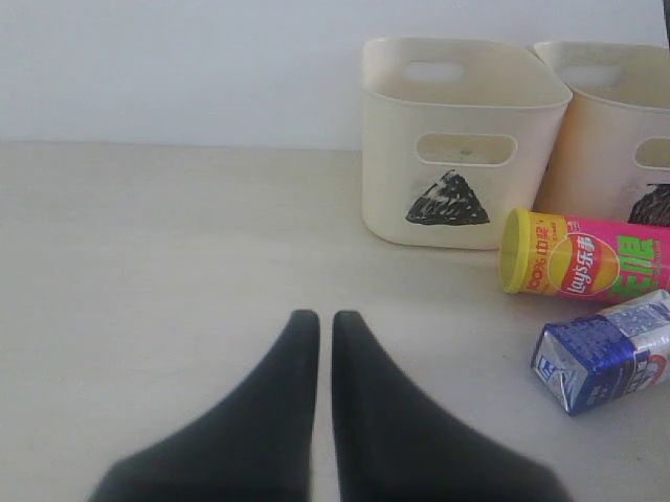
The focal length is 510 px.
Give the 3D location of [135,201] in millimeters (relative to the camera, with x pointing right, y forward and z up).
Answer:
(-214, 560, 29)

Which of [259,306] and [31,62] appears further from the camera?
[31,62]

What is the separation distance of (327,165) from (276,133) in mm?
87

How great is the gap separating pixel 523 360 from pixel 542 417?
0.049 meters

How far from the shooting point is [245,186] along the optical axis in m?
0.594

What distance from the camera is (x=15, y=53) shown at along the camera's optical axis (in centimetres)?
62.6

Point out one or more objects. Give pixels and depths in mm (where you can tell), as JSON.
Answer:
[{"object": "triangle bin", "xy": [461, 156]}, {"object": "blue-white carton", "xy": [603, 356], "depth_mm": 309}, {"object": "pink tube", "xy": [581, 267], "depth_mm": 389}]

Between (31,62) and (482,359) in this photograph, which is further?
(31,62)

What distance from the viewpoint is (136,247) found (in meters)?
0.485

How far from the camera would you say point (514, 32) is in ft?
2.012

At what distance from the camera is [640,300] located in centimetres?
35.3

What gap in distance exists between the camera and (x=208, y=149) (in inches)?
26.92

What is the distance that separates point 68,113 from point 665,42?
0.738 m

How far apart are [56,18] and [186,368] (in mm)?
473

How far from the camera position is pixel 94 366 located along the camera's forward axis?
1.188ft

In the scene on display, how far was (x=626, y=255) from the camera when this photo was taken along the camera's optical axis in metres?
0.386

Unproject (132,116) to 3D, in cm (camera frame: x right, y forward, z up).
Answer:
(-25.8, 66.8, 14.3)

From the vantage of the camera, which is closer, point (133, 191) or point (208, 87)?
point (133, 191)
